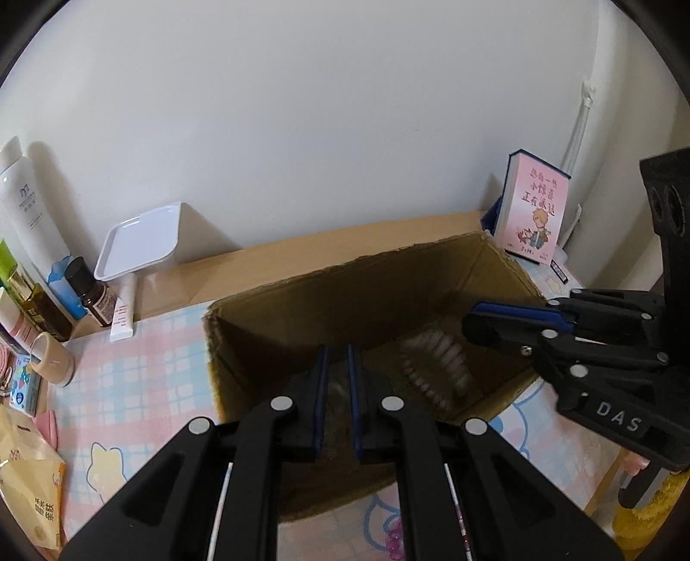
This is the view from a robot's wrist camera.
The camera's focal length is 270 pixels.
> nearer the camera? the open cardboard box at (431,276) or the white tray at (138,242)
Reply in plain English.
The open cardboard box sits closer.
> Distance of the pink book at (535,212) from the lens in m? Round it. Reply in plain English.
It's 0.29 m away.
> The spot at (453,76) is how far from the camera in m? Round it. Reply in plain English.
About 0.24 m.
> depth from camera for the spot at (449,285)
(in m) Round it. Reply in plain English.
Roughly 0.19 m.
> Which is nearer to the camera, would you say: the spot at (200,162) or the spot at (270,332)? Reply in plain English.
It looks like the spot at (270,332) is nearer.
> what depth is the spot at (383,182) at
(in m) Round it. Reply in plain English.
It's roughly 0.33 m from the lens.
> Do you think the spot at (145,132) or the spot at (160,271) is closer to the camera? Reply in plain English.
The spot at (145,132), it seems.
